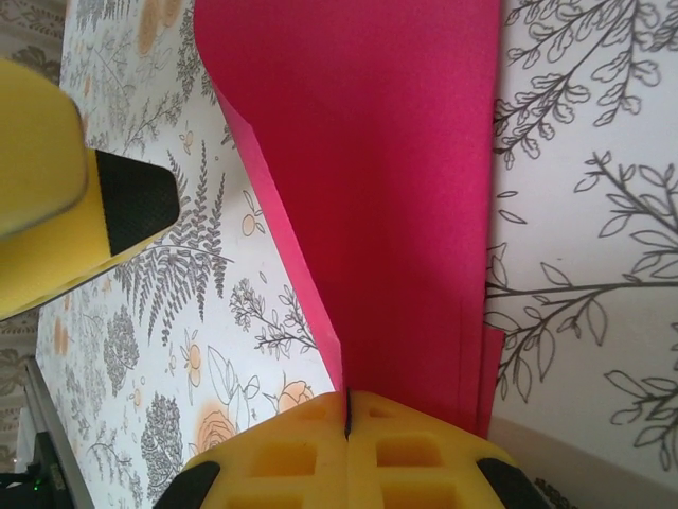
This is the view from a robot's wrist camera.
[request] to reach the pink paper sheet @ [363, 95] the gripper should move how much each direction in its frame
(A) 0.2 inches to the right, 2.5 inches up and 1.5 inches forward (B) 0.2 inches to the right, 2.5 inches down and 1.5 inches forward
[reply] A
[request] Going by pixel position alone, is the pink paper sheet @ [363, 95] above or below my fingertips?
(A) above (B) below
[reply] A
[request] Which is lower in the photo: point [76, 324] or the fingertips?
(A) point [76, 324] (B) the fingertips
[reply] B
